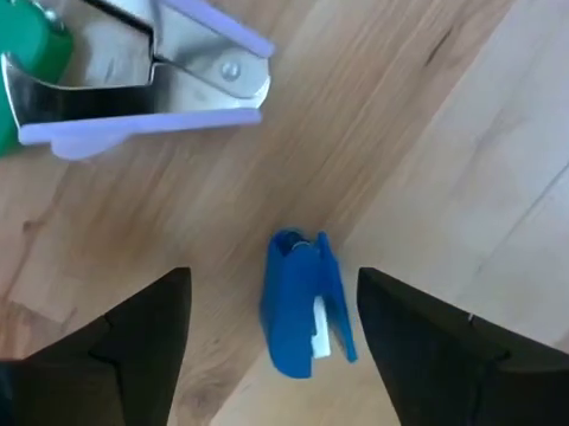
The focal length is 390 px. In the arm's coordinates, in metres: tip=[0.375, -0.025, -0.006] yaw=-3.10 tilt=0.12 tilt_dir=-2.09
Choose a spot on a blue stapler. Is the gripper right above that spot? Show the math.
Blue stapler: at (304, 303)
Spot straight below the gripper: (277, 283)
Error right in the picture ≈ 0.006 m
Error up in the picture ≈ -0.002 m
Picture right, in the arm's axes = (cos(yaw), sin(yaw)) = (cos(-3.10), sin(-3.10)) = (-0.999, -0.042)
Picture up, in the arm's axes = (-sin(yaw), cos(yaw)) = (0.042, -0.999)
Move = error right * picture right + error up * picture up = 0.006 * (-0.999, -0.042) + (-0.002) * (0.042, -0.999) = (-0.006, 0.002) m
Goal = tip + move = (0.375, -0.025) + (-0.006, 0.002) = (0.369, -0.023) m
Length of the move = sqrt((-0.006)^2 + 0.002^2) = 0.006 m
Lined up (within 0.02 m)? 0.006 < 0.02, so yes
